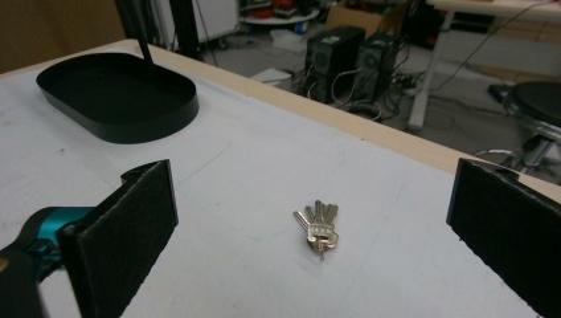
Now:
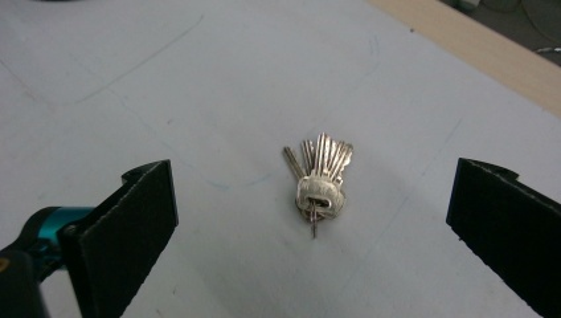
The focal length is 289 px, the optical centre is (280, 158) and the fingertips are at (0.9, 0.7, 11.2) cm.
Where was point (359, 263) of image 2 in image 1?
[355, 275]
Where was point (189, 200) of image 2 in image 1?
[237, 249]
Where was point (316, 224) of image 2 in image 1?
[322, 253]
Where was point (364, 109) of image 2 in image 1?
[341, 184]
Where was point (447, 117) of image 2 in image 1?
[394, 185]
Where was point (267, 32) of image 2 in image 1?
[273, 148]
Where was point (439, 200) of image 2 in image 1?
[400, 232]
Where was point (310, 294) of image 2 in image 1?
[326, 298]
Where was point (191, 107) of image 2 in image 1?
[230, 195]
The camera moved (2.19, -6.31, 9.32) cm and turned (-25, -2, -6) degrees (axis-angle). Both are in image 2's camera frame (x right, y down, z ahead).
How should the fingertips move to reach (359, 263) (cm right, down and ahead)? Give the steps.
Same point in image 1: (355, 275)
Lens distortion: small
With the camera's turn undone = (355, 275) rotated by (25, 2, 6) degrees = (354, 151)
Parallax in y = 151 − 263 = -112 px
Pixels from centre = 151 − 158 = -7 px
Depth = (focal length × move down − pixels from centre × move ahead) ÷ parallax = (289 × (-6.31) − (-7) × 9.32) ÷ (-112) = (-1823.59 − (-65.24)) ÷ (-112) = -1758.35 ÷ (-112) = 15.7 cm
Right of the camera = (x − centre x) × depth ÷ focal length = (359 − 280) × 15.7 ÷ 289 = 4.3 cm
Down from the camera = (y − centre y) × depth ÷ focal length = (263 − 158) × 15.7 ÷ 289 = 5.7 cm
From the fingertips = (right, down, depth) − fingertips = (4.3, 5.7, 15.7) − (0.9, 0.7, 11.2) = (3.4, 5.0, 4.5) cm
Would the fingertips close on that exact spot? no
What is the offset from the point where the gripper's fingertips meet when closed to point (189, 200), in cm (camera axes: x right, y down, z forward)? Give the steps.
Same point in image 1: (237, 249)
Lens distortion: small
With the camera's turn undone = (237, 249) rotated by (25, 2, 6) degrees = (246, 116)
Parallax in y = 116 − 200 = -84 px
Pixels from centre = 116 − 158 = -42 px
Depth = (focal length × move down − pixels from centre × move ahead) ÷ parallax = (289 × (-6.31) − (-42) × 9.32) ÷ (-84) = (-1823.59 − (-391.44)) ÷ (-84) = -1432.15 ÷ (-84) = 17.0 cm
Right of the camera = (x − centre x) × depth ÷ focal length = (189 − 280) × 17.0 ÷ 289 = -5.4 cm
Down from the camera = (y − centre y) × depth ÷ focal length = (200 − 158) × 17.0 ÷ 289 = 2.5 cm
From the fingertips = (right, down, depth) − fingertips = (-5.4, 2.5, 17.0) − (0.9, 0.7, 11.2) = (-6.3, 1.8, 5.8) cm
Would the fingertips close on that exact spot? no
